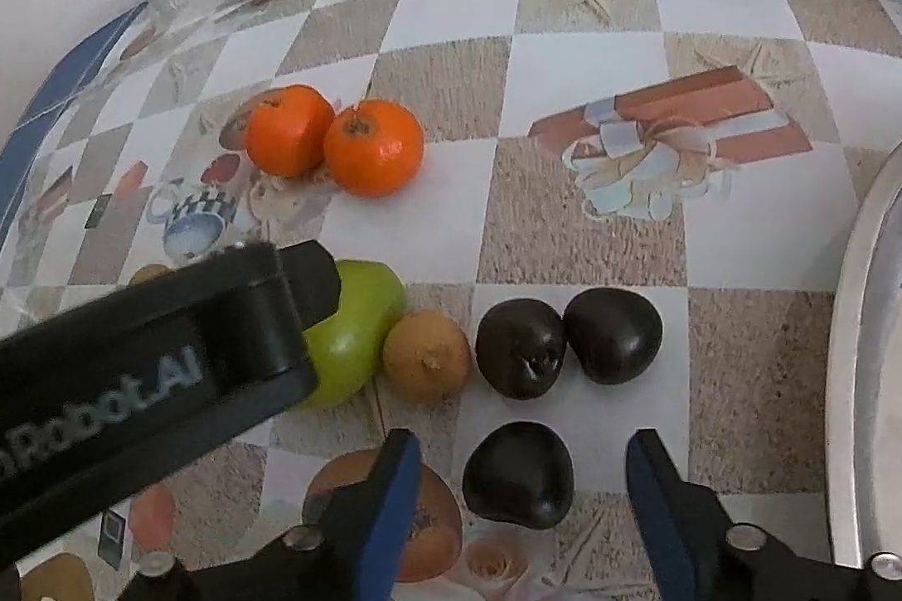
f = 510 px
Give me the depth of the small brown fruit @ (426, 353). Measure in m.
0.133
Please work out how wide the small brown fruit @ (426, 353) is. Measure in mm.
24
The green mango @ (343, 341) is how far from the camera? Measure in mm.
132
